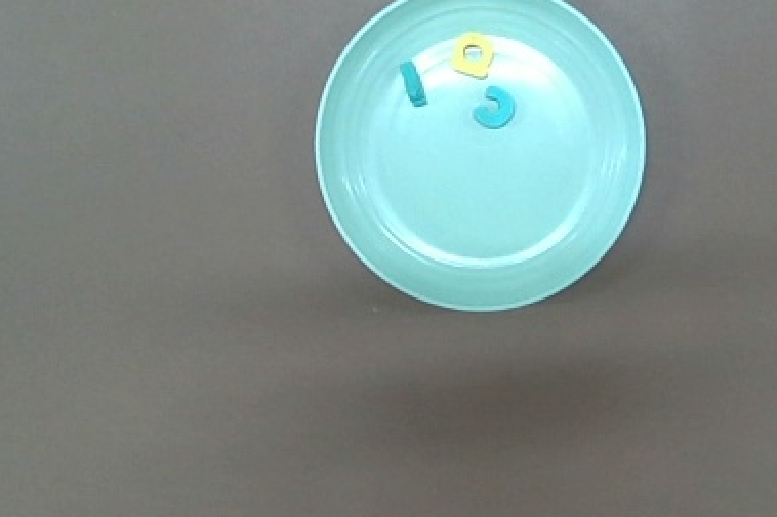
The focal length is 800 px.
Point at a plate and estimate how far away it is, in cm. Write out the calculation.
Pixel: (480, 136)
Edge pixels: (316, 145), (644, 145)
Size in pixels = 644 - 316 = 328 px
True size: about 19.6 cm
Distance from the camera = focal length * true size / size in pixels = 800 * 19.6 / 328 = 47.8 cm
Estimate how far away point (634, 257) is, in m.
0.509
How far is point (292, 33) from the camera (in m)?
0.493
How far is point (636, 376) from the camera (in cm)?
52.2
